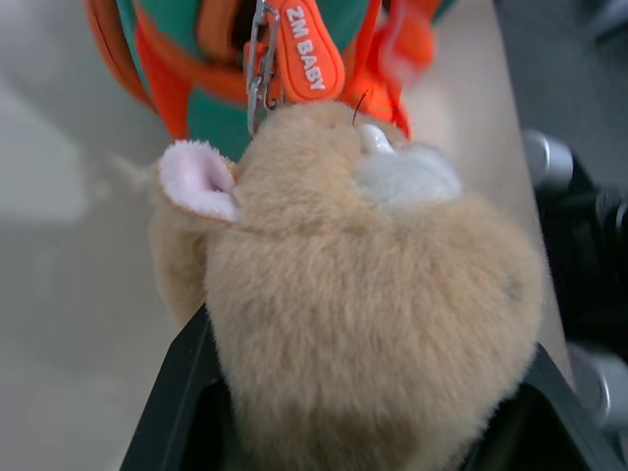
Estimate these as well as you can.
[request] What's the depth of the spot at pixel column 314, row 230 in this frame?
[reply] 6.2 cm
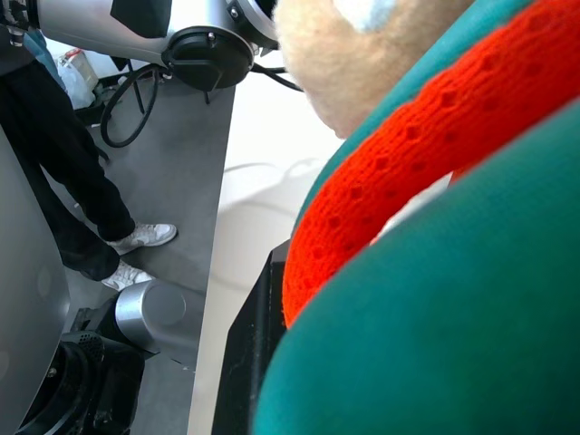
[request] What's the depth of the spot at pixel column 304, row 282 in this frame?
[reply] 6.4 cm
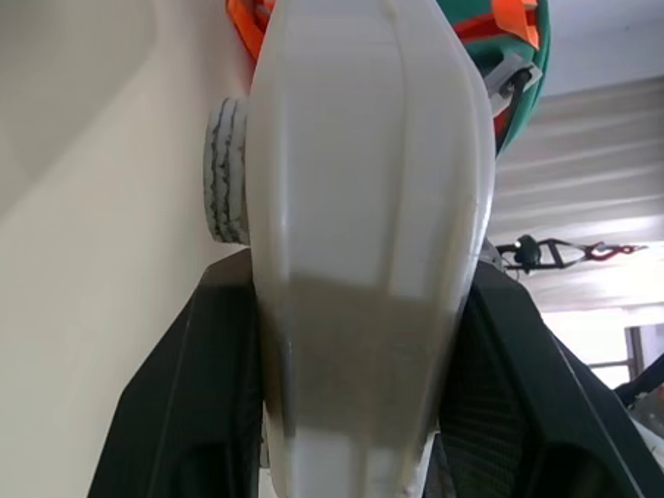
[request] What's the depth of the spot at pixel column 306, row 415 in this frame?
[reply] 8.3 cm
